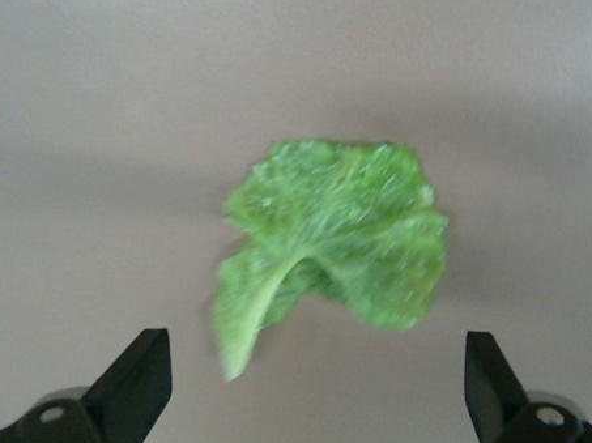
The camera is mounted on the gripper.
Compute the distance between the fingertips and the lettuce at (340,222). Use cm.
13.1 centimetres.
